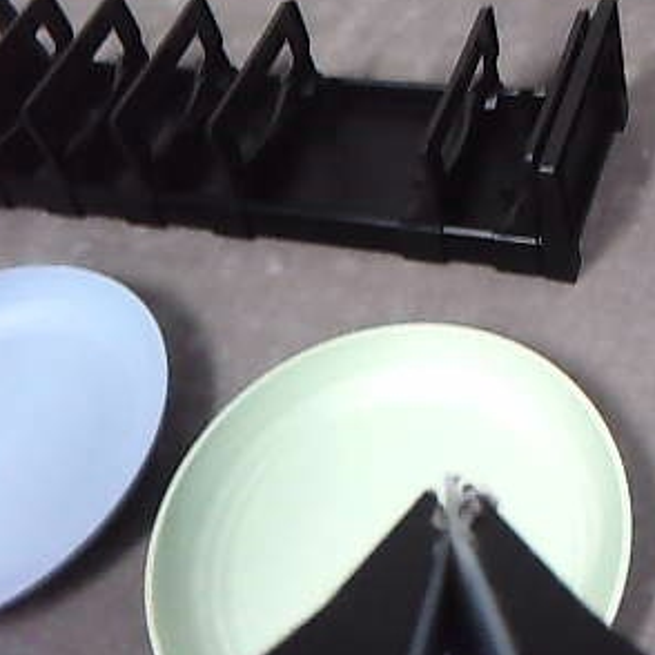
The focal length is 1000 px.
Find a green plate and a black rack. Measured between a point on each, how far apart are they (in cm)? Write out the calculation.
Green plate: pixel (317, 457), depth ≈ 45.9 cm
Black rack: pixel (471, 168), depth ≈ 53.4 cm
Offset across the image ≈ 16.1 cm
Depth offset = 53.4 − 45.9 = 7.5 cm
Total distance = √(offset across the image² + depth offset²) = √(16.1² + 7.5²) = 17.8 cm
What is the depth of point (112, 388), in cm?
50.5
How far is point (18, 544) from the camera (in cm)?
46.3
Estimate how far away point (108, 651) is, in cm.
42.3
